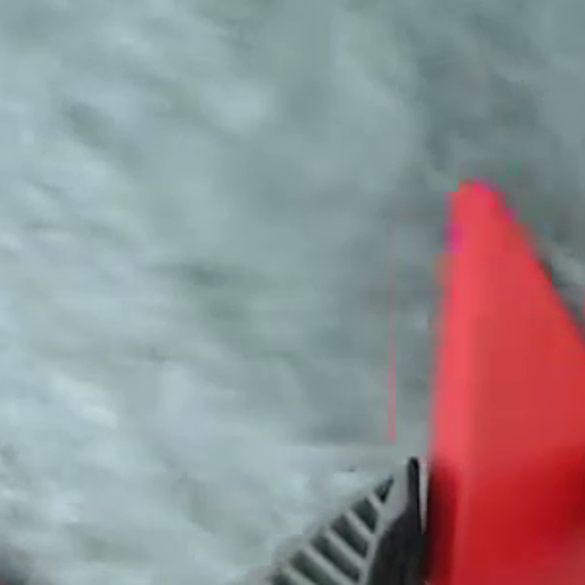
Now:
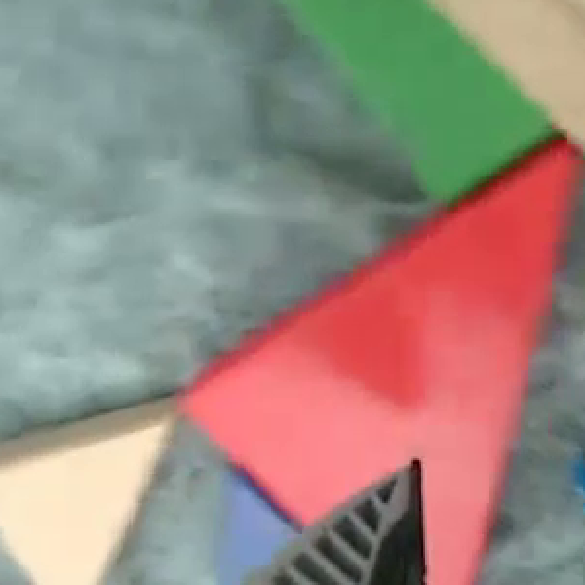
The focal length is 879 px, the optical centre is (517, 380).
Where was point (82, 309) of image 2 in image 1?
out of view
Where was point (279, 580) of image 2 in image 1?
on the gripper
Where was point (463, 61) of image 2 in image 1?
out of view
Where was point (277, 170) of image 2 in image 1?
out of view
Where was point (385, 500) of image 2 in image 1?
on the gripper
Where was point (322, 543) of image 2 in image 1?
on the gripper
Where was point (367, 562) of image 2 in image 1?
on the gripper
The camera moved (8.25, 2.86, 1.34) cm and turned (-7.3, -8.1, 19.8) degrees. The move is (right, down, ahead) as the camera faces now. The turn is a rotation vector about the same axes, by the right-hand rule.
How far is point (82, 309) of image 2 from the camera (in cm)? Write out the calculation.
Match in image 1: out of view, so can't triangulate
Estimated depth ≈ 13.4 cm
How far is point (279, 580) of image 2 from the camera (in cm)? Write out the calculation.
Match in image 1: it moves with the camera, so can't triangulate
Estimated depth ≈ 9.9 cm
